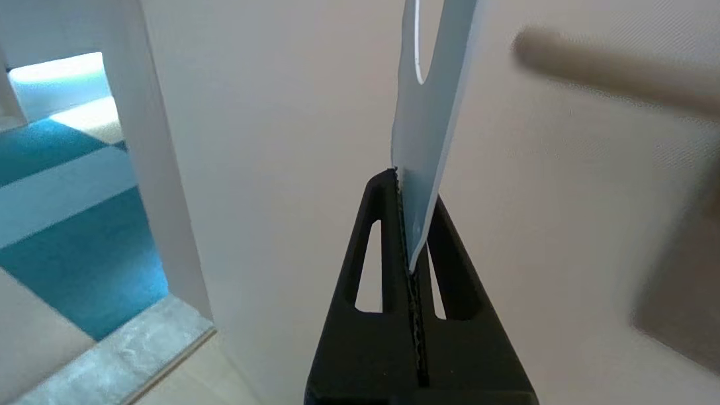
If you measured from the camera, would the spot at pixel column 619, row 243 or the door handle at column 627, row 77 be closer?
The door handle at column 627, row 77 is closest.
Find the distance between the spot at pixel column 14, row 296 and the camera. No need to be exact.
Looks like 138 centimetres.
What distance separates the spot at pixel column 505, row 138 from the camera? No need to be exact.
28 centimetres or so.
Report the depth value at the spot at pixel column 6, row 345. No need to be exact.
It's 122 centimetres away.
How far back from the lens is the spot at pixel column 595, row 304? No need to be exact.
28 centimetres, roughly.
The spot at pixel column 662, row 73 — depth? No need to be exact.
Its depth is about 14 centimetres.
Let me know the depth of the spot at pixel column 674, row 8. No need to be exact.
I'd say 19 centimetres.
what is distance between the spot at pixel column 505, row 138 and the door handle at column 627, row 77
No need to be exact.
Somewhere around 14 centimetres.
